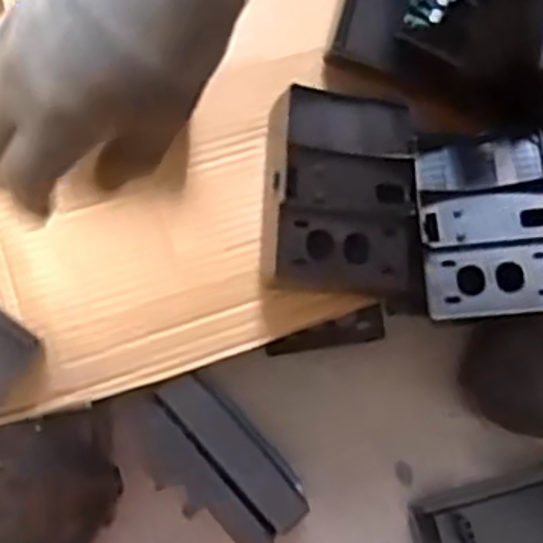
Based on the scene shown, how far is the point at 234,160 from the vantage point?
1.916 ft

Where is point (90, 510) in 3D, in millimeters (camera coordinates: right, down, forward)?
(-118, 154, 584)

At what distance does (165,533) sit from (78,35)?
0.39 m

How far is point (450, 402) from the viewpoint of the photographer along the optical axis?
0.65 metres

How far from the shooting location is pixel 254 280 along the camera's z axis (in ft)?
1.89

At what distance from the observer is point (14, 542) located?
1.878 feet

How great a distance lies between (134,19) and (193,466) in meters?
0.32

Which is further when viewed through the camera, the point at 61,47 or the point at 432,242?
the point at 432,242

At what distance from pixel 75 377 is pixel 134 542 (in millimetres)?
148

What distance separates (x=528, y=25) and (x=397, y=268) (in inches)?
7.02

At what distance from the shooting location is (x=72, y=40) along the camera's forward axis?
347 mm

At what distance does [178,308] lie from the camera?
566 mm

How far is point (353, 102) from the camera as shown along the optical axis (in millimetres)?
553

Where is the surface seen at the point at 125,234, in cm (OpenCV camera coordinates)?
(-9.4, -2.4, 56.3)

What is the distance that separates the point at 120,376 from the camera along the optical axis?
553mm

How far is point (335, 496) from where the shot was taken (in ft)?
2.12

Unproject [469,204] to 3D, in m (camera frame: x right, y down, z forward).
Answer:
(0.129, -0.045, 0.568)

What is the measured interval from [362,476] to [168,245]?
22.8cm

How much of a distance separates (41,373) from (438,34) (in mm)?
334
